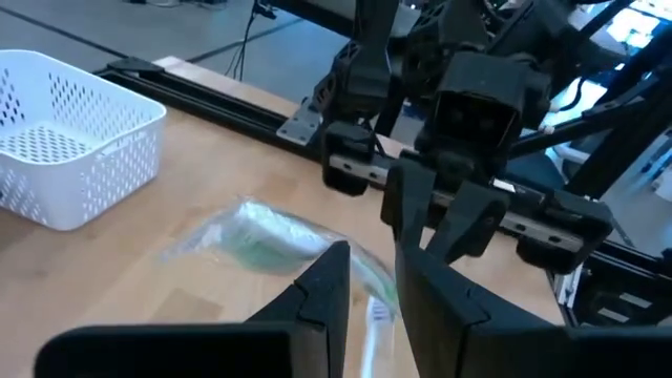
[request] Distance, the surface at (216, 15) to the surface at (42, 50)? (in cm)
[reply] 209.8 cm
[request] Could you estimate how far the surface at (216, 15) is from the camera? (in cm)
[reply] 391.3 cm
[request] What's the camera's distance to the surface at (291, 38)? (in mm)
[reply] 3960 mm
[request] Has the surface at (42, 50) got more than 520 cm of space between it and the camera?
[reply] no
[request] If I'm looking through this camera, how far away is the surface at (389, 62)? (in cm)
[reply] 46.5 cm
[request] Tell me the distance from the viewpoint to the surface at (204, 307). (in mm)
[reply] 298 mm
